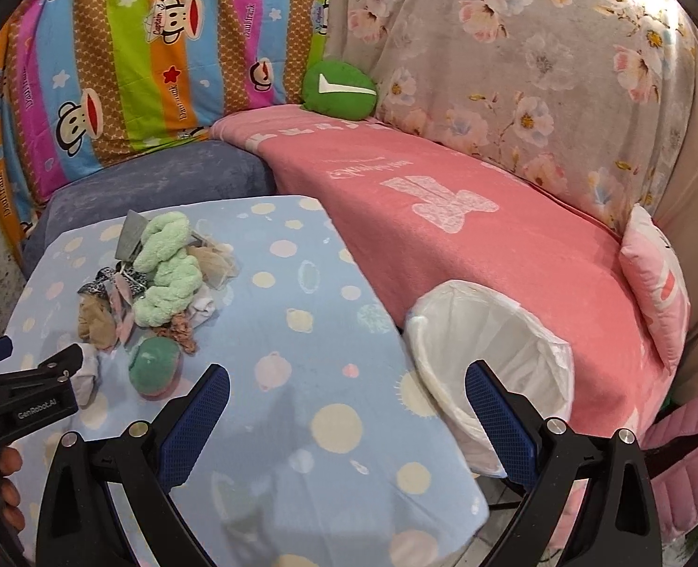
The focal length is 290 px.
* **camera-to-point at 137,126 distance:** 70.1 cm
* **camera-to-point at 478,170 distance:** 86.0 cm
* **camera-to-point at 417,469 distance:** 24.1 cm
